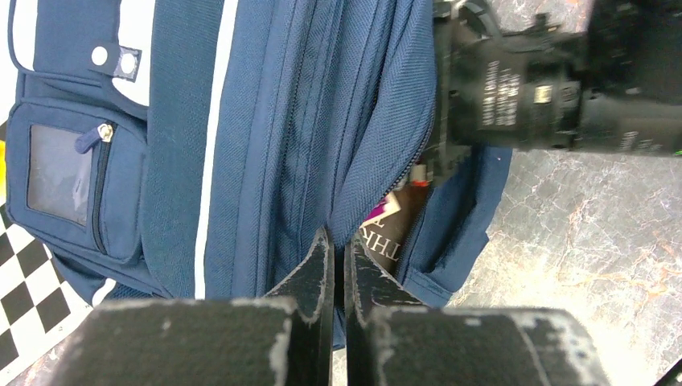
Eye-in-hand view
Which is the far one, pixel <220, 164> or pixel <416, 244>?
Pixel <416, 244>.
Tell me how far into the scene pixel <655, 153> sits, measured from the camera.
0.148 m.
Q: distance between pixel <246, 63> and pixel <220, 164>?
0.052 m.
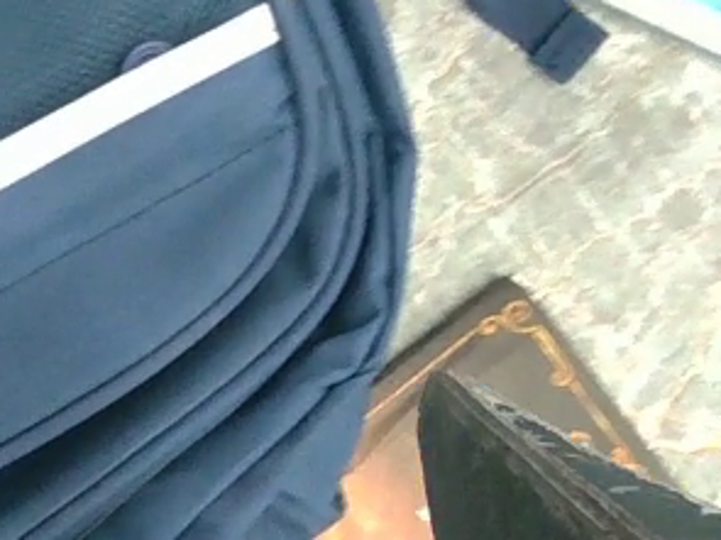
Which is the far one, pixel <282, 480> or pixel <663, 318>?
Pixel <663, 318>.
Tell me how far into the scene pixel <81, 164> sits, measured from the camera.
0.236 m.
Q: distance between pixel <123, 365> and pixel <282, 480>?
0.051 m.
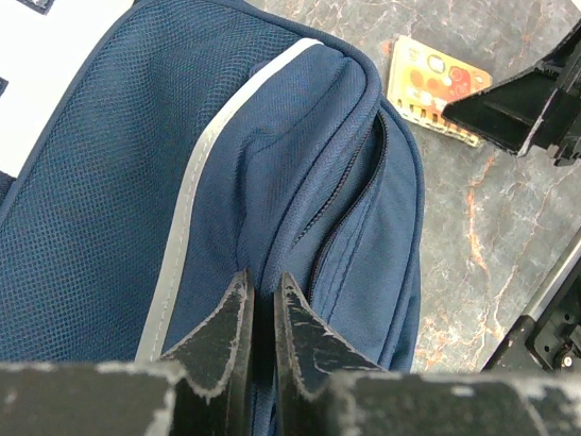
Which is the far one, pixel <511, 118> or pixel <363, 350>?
Pixel <511, 118>.
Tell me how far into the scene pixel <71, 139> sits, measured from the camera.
0.201 m.
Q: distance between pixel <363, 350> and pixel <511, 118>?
0.222 m.
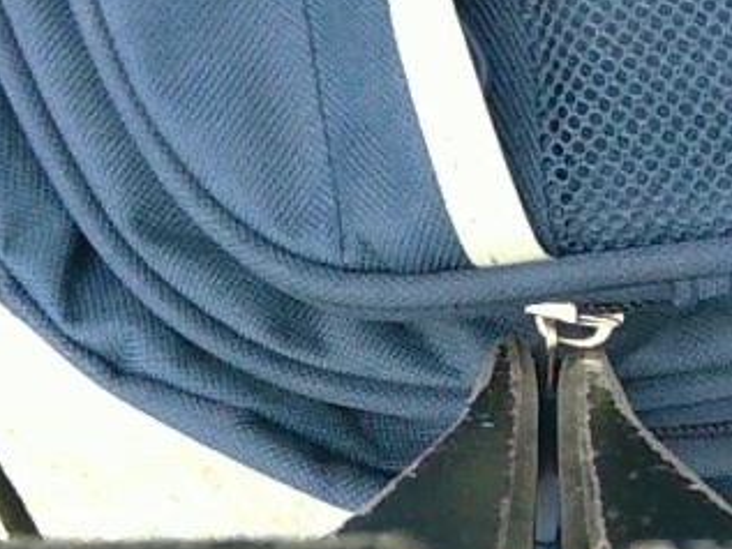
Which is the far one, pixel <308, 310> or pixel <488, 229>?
Pixel <308, 310>.
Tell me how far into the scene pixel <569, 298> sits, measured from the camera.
0.125 m.
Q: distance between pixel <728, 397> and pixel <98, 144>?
0.096 m.
